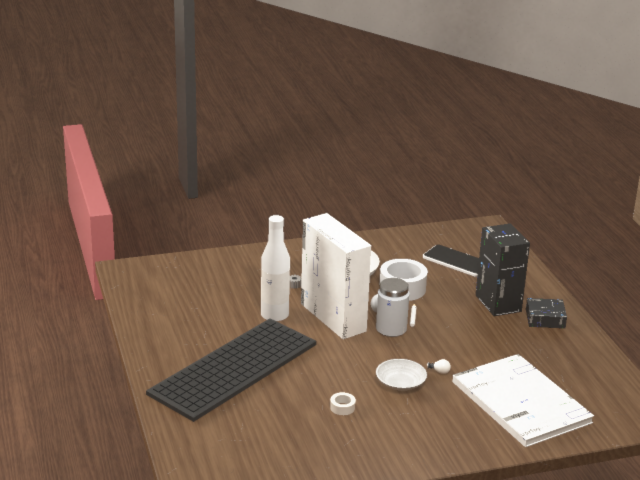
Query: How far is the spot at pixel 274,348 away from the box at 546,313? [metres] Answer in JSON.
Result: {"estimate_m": 0.59}
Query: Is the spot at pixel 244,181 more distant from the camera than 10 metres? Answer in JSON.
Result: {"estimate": false}
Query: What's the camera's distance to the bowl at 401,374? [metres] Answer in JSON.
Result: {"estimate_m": 2.57}
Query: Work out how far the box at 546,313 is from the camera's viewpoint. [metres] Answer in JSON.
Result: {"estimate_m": 2.74}
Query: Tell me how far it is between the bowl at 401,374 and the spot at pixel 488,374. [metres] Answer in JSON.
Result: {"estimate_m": 0.17}
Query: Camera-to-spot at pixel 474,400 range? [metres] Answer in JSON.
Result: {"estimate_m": 2.50}
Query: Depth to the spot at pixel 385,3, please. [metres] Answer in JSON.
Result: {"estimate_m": 6.28}
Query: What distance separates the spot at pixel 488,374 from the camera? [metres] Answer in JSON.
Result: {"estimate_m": 2.56}
